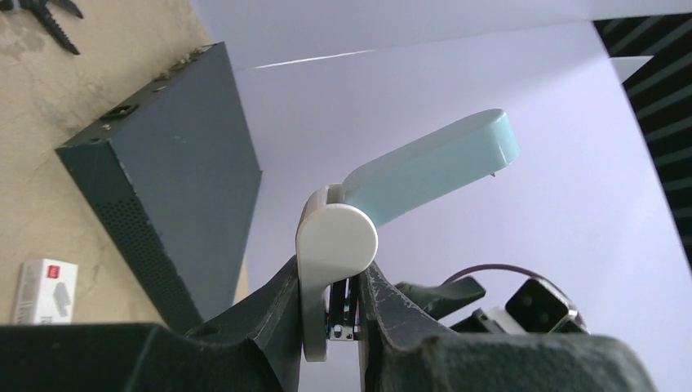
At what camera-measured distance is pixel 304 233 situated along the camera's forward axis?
0.356ft

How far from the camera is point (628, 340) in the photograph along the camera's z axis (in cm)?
70.8

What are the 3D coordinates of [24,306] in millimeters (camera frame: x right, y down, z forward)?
(-209, 69, 223)

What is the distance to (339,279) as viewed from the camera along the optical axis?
0.373 feet

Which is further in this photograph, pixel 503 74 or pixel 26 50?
pixel 503 74

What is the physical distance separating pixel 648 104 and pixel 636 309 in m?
1.897

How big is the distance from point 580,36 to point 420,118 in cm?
47.1

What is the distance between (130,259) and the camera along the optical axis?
1.107ft

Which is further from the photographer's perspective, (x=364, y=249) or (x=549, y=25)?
(x=549, y=25)

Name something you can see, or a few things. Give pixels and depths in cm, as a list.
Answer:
- stapler [337,236]: 10.9 cm

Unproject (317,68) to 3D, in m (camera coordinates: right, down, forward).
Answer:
(-0.085, -0.323, 0.864)

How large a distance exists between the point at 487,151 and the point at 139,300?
374 millimetres

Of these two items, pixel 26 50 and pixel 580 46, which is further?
pixel 580 46

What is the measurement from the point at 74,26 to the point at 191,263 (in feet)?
0.815

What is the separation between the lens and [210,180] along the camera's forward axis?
1.558ft

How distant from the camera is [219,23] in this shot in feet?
2.308

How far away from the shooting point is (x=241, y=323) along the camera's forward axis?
0.075 metres

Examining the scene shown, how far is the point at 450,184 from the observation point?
110mm
